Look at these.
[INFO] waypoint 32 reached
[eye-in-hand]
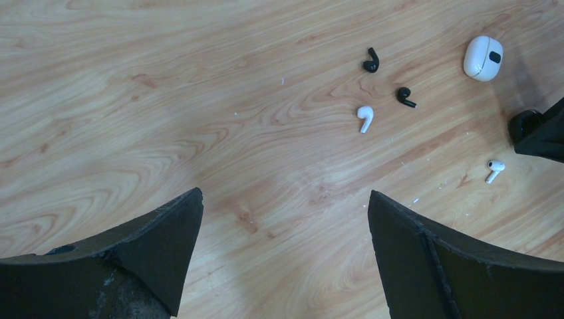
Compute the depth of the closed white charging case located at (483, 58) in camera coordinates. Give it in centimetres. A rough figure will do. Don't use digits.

thirty-five centimetres

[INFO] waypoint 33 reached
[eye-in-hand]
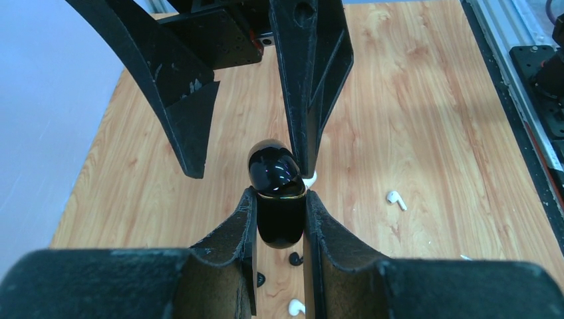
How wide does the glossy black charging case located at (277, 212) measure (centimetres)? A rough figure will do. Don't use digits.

two centimetres

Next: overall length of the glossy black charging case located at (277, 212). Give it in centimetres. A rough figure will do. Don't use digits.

five centimetres

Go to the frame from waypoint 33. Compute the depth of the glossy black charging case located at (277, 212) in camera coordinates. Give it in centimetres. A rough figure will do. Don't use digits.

twelve centimetres

